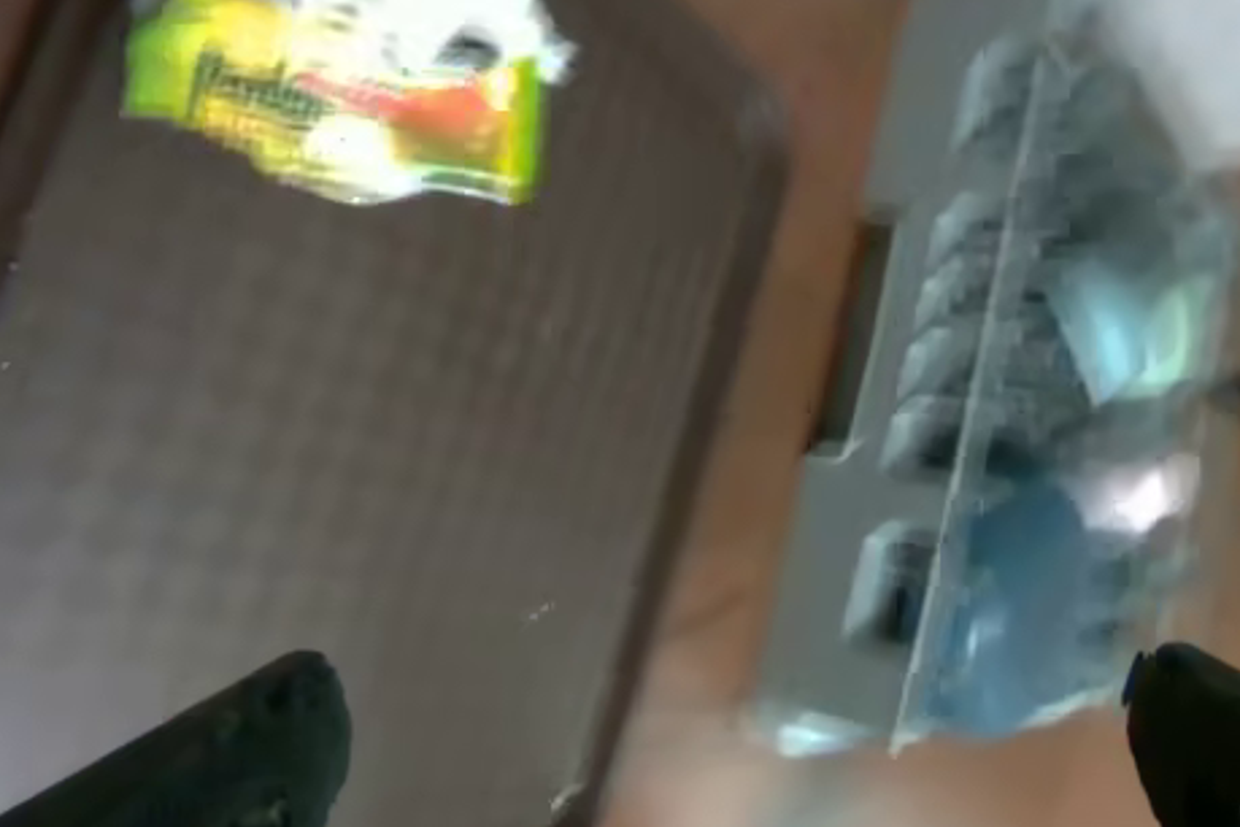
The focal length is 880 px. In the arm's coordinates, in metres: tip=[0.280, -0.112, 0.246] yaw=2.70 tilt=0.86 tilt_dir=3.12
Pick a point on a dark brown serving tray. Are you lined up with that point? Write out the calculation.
Dark brown serving tray: pixel (276, 420)
Spot straight below the gripper: (127, 407)
Offset right in the image ≈ 0.044 m
Offset up in the image ≈ -0.009 m
Image right, in the arm's axes = (cos(yaw), sin(yaw)) = (cos(2.70), sin(2.70)) = (-0.904, 0.427)
Image up, in the arm's axes = (-sin(yaw), cos(yaw)) = (-0.427, -0.904)
Move = offset right · image right + offset up · image up = 0.044 · (-0.904, 0.427) + (-0.009) · (-0.427, -0.904) = (-0.036, 0.027) m
New position = tip + move = (0.280, -0.112) + (-0.036, 0.027) = (0.244, -0.085) m
Length of the move = √((-0.036)² + 0.027²) = 0.045 m
Lined up (within 0.02 m)? 0.045 ≥ 0.02, so no
